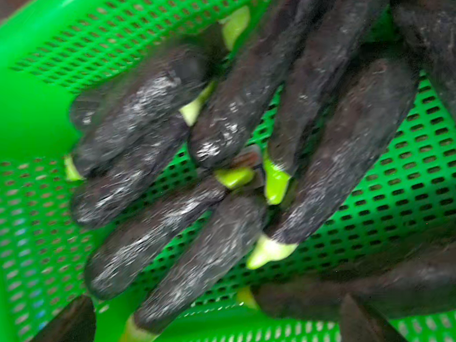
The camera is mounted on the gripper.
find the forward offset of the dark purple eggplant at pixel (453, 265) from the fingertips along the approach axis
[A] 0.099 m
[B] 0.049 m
[B]
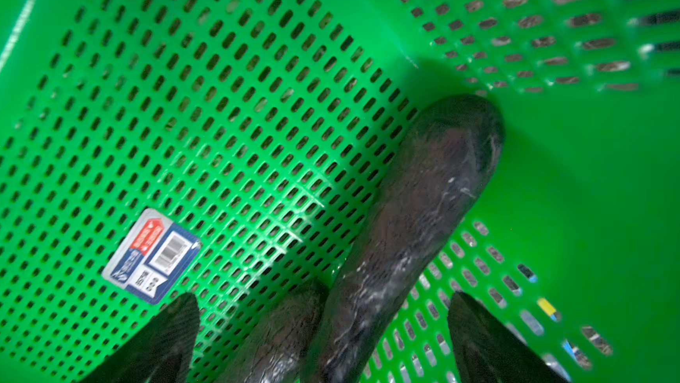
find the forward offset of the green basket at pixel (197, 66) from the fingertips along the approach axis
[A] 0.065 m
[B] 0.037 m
[A]
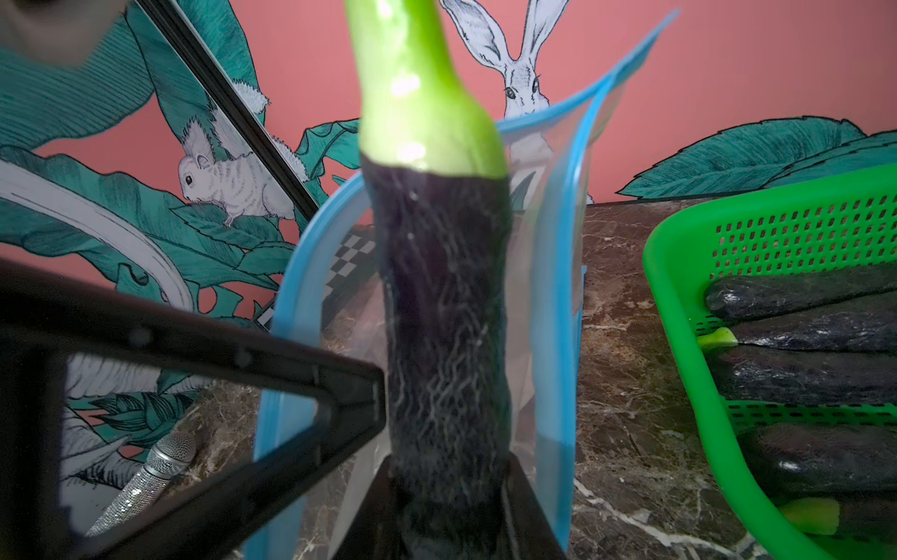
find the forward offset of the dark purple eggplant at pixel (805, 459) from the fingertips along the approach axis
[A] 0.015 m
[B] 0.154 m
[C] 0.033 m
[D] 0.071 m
[D]
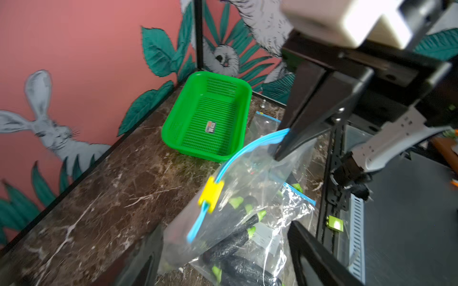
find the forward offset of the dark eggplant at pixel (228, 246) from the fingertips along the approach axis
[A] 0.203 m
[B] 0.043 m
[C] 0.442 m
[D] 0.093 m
[A]
